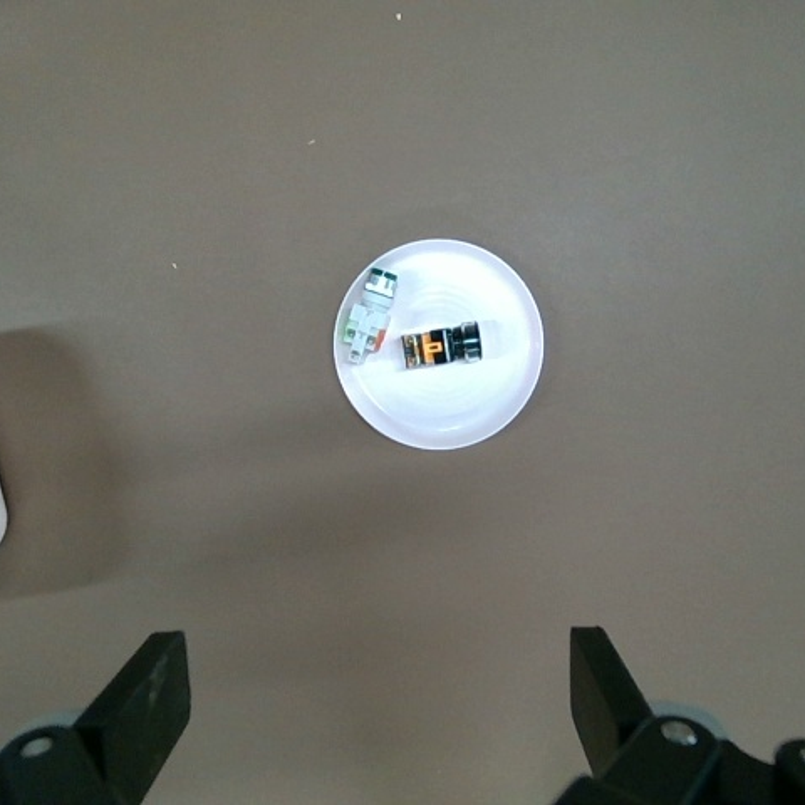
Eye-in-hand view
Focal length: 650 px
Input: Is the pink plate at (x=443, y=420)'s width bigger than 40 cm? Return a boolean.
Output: false
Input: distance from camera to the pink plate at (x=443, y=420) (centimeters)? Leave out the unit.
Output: 59.5
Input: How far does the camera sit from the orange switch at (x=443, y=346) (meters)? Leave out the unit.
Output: 0.554
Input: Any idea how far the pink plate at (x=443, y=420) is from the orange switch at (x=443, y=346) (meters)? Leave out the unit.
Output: 0.075
